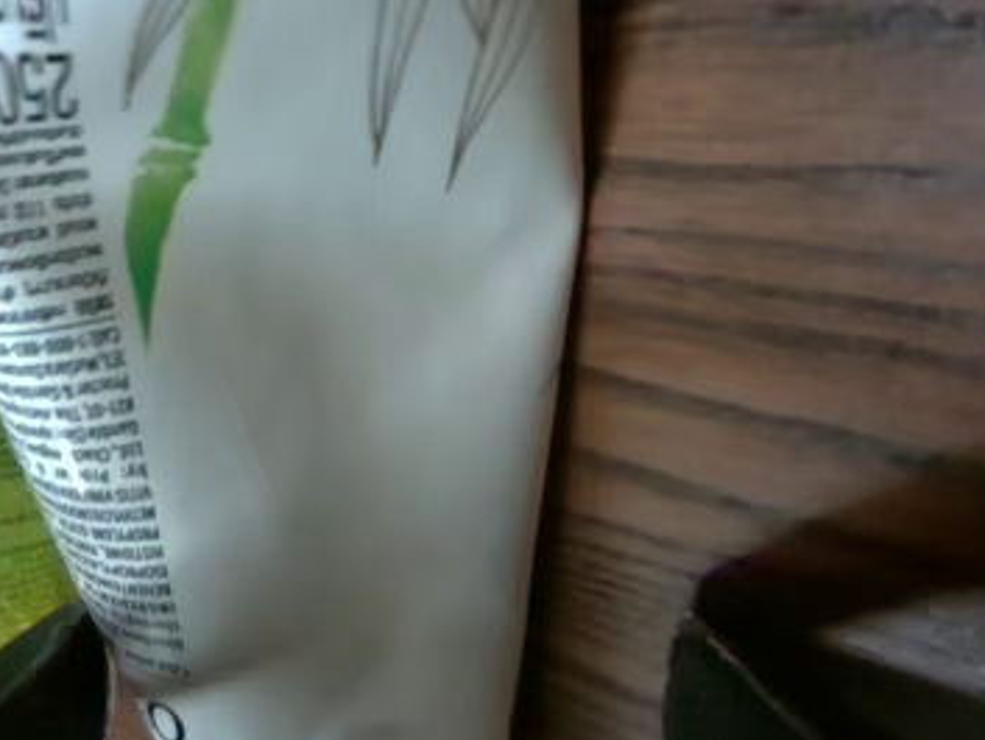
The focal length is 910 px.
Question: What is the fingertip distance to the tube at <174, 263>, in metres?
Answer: about 0.051 metres

